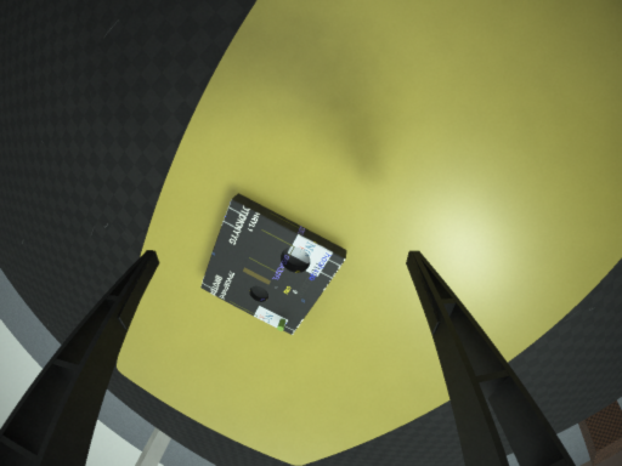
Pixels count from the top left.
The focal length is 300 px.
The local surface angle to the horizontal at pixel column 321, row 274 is 0 deg.
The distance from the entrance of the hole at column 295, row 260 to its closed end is 0.3 inches.
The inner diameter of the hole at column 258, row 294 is 0.5 inches.
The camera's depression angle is 61 deg.
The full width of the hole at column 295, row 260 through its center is 0.6 inches.
